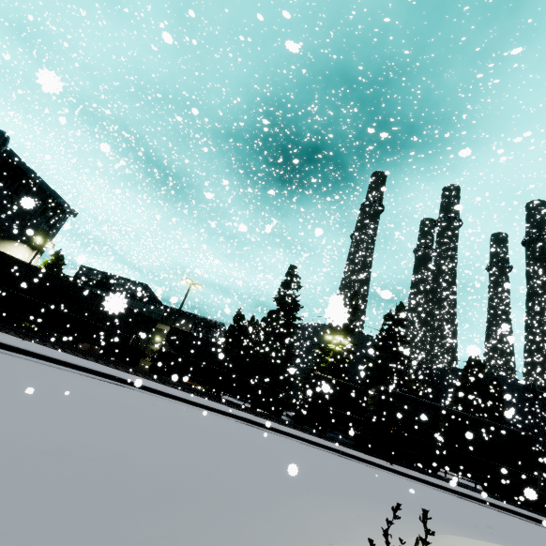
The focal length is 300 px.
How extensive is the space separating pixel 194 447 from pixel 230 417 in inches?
368

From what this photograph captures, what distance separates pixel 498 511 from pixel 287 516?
18093 mm

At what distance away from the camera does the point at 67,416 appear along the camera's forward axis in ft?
14.2

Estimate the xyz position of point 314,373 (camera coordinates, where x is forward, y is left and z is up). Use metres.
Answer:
(28.12, -3.85, -9.44)

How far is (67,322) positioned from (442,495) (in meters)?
24.4

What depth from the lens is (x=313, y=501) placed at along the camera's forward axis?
4.58m

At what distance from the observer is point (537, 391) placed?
37.4 metres

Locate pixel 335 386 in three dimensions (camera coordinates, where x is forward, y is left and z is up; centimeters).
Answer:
(2780, -569, -1043)

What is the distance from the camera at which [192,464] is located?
416cm

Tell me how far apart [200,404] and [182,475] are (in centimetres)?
1098

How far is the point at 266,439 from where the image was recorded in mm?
11082

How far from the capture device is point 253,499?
3.63 m

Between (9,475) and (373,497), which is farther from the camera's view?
(373,497)

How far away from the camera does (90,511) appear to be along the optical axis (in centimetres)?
207

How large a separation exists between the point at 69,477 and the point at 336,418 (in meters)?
27.6

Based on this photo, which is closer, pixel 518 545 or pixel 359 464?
pixel 518 545

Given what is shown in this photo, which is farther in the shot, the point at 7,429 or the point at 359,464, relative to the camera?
the point at 359,464

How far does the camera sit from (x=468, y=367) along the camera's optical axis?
3746 cm

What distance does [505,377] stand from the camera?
3955 cm

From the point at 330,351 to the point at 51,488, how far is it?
111ft

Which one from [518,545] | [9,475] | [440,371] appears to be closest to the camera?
[9,475]

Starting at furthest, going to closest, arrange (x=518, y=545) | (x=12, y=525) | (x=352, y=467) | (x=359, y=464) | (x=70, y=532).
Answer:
1. (x=359, y=464)
2. (x=352, y=467)
3. (x=518, y=545)
4. (x=70, y=532)
5. (x=12, y=525)

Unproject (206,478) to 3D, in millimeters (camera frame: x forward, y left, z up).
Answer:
(3768, 835, -2595)
